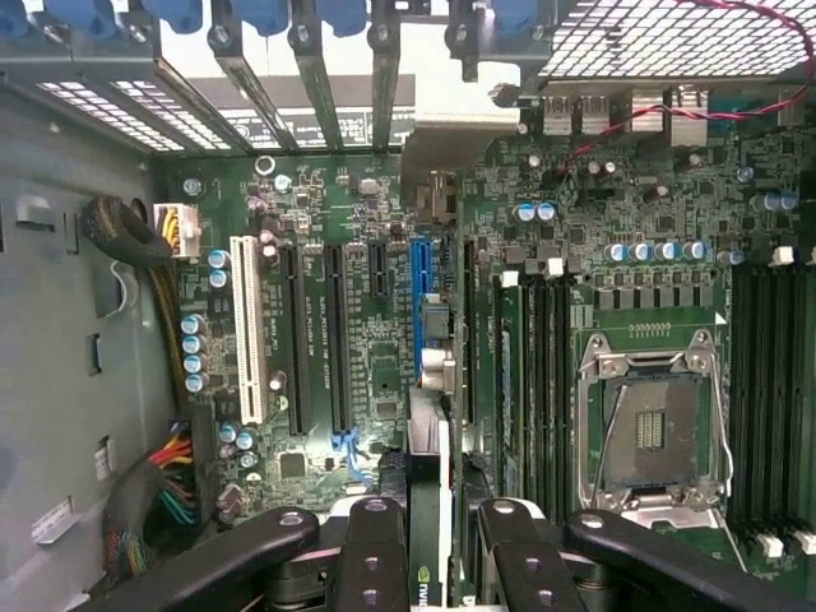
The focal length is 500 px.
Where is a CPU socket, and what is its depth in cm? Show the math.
Pixel: (650, 420)
Endpoints: (650, 351), (656, 509)
Apparent size = √((656 - 650)² + (509 - 351)²) = 158 px
Real size ≈ 8.2 cm
Distance from the camera = focal length · real size / apparent size = 500 · 8.2 / 158 = 25.9 cm
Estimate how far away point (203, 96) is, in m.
0.158
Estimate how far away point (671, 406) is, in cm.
25.6
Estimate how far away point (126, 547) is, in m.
0.175
